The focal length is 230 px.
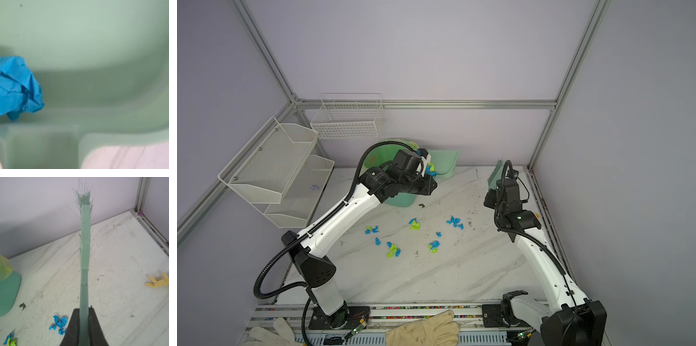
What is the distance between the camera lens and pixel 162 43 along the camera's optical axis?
0.11m

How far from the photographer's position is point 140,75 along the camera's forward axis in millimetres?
114

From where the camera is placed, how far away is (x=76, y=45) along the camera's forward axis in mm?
110

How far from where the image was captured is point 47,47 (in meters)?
0.11

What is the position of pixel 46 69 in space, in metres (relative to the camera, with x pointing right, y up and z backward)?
(-0.019, 0.007, -0.110)

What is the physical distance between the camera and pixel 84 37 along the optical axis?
0.11 metres

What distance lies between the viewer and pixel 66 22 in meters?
0.11

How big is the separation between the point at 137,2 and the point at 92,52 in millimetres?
29

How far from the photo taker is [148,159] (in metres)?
0.50

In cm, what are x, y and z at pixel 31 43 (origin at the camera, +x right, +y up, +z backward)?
(-2.6, 1.8, -10.8)

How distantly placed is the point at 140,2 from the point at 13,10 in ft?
0.19

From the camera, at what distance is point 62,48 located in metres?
0.11

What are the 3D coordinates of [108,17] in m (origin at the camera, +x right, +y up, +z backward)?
(0.010, 0.029, -0.110)

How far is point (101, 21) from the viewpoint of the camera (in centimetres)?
11.0
